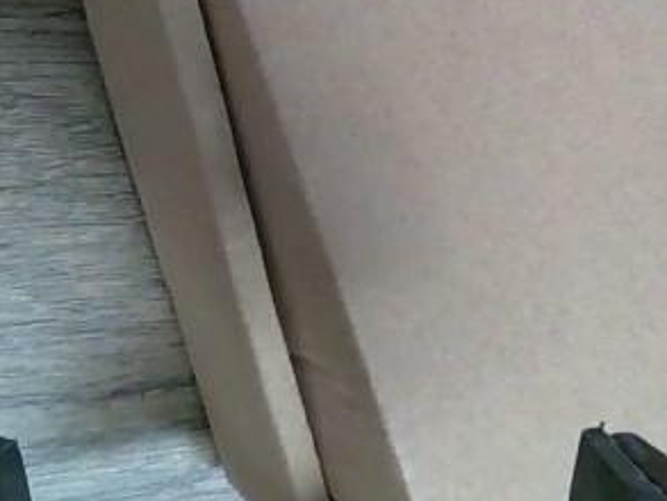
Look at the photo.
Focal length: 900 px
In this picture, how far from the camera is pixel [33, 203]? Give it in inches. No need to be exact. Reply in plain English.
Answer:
Maybe 6 inches.
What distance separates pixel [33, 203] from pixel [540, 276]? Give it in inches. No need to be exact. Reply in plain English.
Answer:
They're about 3 inches apart.
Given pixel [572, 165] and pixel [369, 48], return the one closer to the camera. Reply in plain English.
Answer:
That would be pixel [369, 48].
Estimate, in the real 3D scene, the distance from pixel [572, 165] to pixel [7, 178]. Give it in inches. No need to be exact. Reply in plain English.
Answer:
Approximately 4 inches.
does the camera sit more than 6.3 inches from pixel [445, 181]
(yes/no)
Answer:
No
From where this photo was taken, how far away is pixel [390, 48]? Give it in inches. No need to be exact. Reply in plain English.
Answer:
I'd estimate 5 inches.
